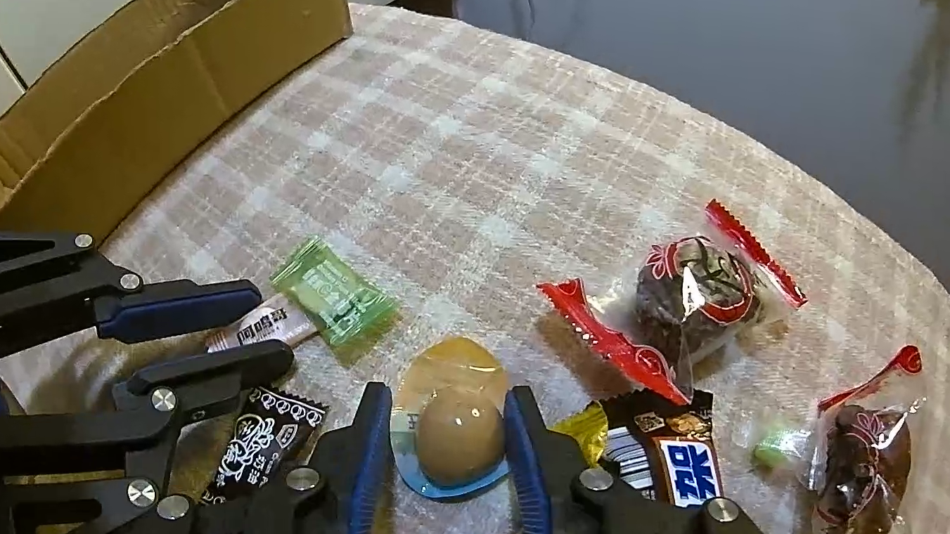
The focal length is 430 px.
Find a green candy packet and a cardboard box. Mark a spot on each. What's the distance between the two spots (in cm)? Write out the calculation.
Green candy packet: pixel (344, 305), depth ≈ 14.4 cm
Cardboard box: pixel (152, 80), depth ≈ 14.8 cm
Difference across the image ≈ 14.0 cm
Depth difference = 14.8 - 14.4 = 0.4 cm
Total distance = sqrt(difference across the image^2 + depth difference^2) = sqrt(14.0^2 + 0.4^2) = 14.0 cm
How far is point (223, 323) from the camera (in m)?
0.142
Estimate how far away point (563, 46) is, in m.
0.604
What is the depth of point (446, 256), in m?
0.154
